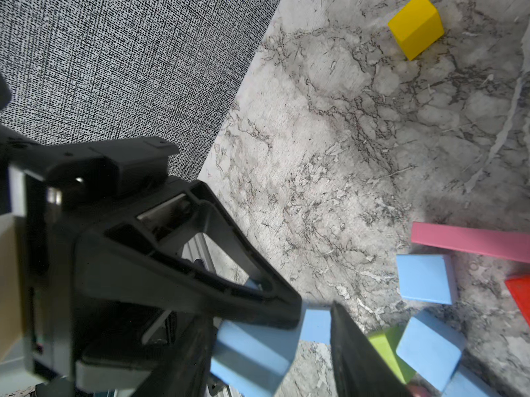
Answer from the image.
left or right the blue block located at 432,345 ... right
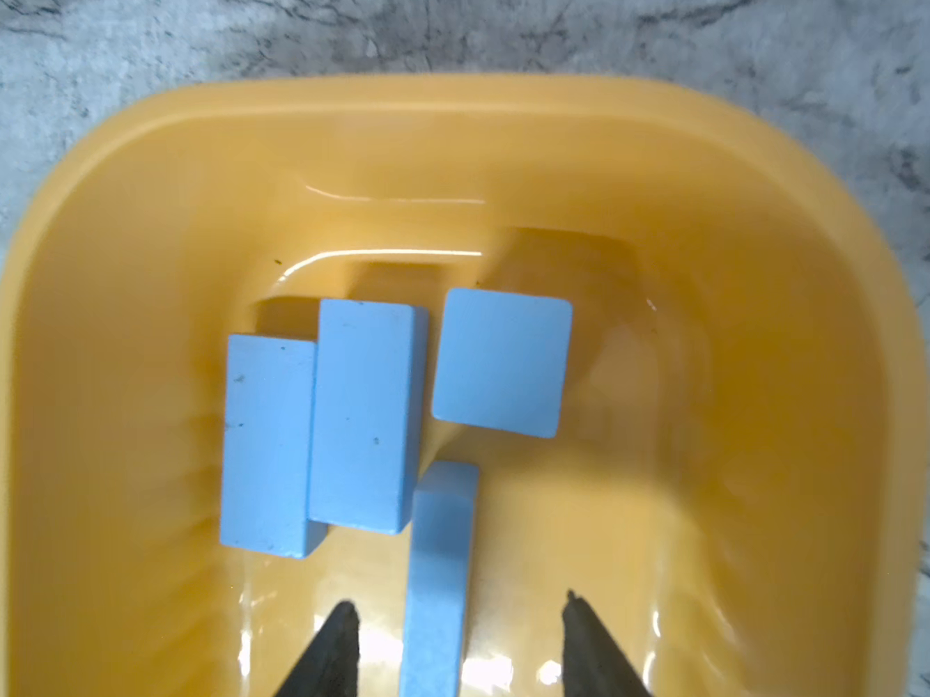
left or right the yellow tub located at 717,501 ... right
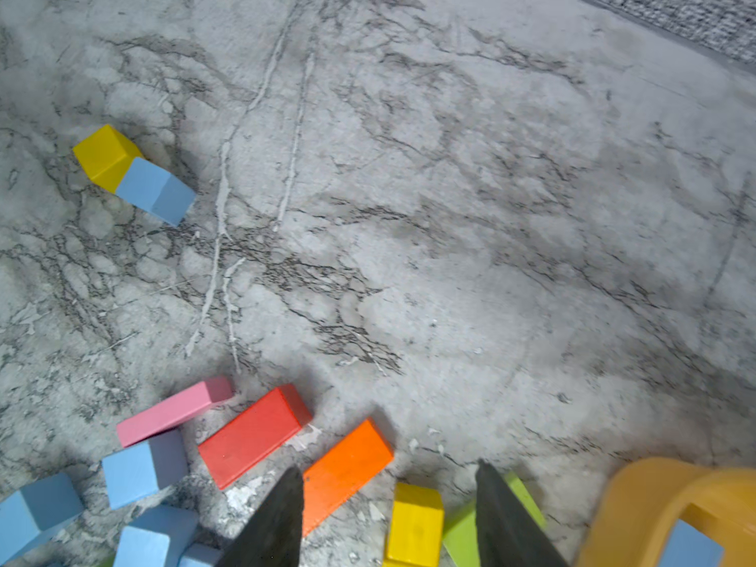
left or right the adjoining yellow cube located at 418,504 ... right
